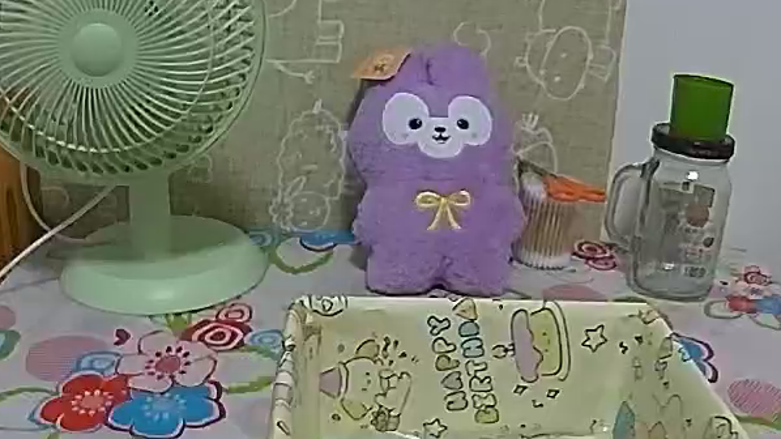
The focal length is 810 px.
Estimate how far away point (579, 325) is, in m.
0.414
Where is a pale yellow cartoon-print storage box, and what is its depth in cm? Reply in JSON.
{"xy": [459, 373], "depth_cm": 41.9}
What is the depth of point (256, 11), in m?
0.507
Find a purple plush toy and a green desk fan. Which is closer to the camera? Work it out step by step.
Purple plush toy: at (430, 143), depth ≈ 64.0 cm
Green desk fan: at (110, 13), depth ≈ 46.6 cm
Comparison: 46.6 < 64.0
Closer to the camera: green desk fan
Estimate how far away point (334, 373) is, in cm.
41.8
